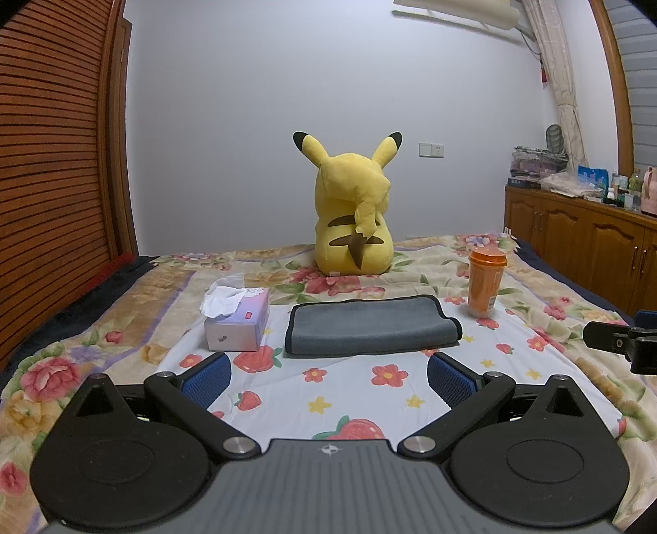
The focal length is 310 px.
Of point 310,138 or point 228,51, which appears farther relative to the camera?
point 228,51

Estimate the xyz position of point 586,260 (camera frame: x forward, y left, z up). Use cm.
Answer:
(115.4, -129.8, 12.2)

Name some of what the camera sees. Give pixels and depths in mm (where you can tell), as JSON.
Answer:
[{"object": "wooden cabinet", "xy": [583, 242], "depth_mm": 1163}, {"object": "white flowered cloth", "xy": [349, 390], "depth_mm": 402}, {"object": "slatted wardrobe", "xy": [49, 164]}, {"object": "lid", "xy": [488, 256], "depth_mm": 542}, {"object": "yellow plush toy", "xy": [353, 217], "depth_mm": 851}, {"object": "grey towel", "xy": [372, 327], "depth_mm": 539}]

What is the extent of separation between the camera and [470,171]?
5.919 feet

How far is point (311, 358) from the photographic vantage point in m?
0.479

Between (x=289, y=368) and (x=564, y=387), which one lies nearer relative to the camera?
(x=564, y=387)

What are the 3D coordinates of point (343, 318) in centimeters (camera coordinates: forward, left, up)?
(58.2, -2.3, -6.5)

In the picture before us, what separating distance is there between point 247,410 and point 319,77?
1.835 m

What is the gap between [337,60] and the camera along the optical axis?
59.07 inches

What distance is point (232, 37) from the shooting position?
1368mm

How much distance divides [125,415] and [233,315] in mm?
449

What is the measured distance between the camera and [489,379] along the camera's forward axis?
9.1cm

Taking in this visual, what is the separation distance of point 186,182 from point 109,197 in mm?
1002

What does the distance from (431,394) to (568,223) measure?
1528mm

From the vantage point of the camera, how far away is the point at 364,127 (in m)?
1.676

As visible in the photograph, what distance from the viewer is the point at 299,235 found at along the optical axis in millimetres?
1881

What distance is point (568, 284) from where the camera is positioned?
79.9 centimetres

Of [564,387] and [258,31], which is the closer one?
[564,387]
